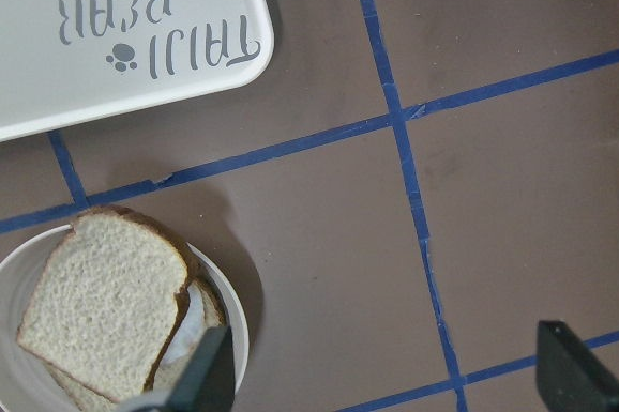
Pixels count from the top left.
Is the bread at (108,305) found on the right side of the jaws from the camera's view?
no
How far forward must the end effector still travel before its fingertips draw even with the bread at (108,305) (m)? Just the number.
0.180
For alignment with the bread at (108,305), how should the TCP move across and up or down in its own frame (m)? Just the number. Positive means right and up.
[-0.177, -0.068]
